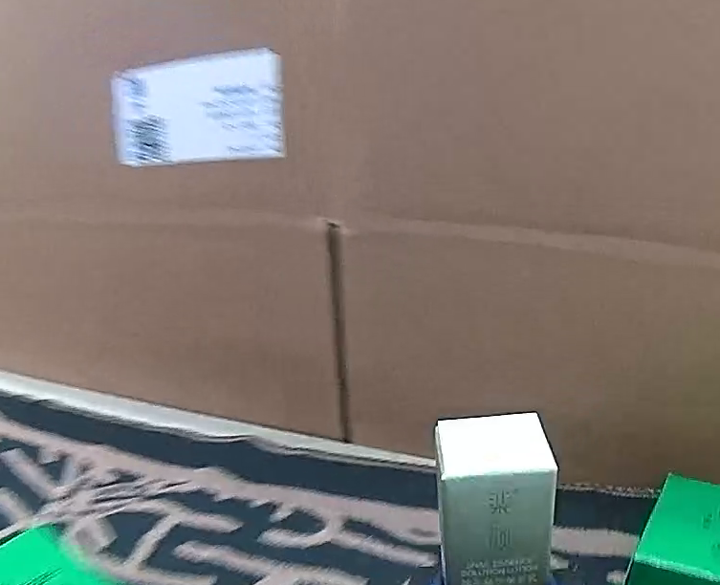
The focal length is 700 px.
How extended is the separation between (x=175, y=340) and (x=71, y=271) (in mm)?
76

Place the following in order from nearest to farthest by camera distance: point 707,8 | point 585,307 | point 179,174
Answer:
point 707,8 → point 585,307 → point 179,174

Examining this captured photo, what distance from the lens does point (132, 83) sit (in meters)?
0.31

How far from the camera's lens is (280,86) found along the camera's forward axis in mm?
280

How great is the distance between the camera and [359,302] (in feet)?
0.97

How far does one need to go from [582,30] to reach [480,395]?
0.15 m

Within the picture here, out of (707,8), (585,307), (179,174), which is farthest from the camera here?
(179,174)

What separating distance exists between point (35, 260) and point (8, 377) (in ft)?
0.25

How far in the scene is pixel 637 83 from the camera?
22.6 cm

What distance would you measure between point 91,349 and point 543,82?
0.886ft

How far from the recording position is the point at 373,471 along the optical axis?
0.28 m

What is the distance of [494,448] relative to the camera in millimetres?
106

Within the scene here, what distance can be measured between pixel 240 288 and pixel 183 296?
0.113 feet

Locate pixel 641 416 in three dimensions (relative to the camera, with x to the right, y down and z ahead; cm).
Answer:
(11.0, 4.8, 26.0)

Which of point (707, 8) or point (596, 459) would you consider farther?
point (596, 459)

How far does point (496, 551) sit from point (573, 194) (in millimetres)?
171

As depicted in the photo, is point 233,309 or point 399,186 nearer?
point 399,186

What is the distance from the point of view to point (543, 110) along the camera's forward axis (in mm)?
242

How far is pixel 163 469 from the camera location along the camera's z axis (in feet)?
0.94

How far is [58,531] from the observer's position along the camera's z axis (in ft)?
0.82

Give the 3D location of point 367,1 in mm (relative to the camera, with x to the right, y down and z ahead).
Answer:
(-1, -112, 255)

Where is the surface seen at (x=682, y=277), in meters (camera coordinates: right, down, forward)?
(0.117, -0.008, 0.239)

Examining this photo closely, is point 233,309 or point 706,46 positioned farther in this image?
point 233,309
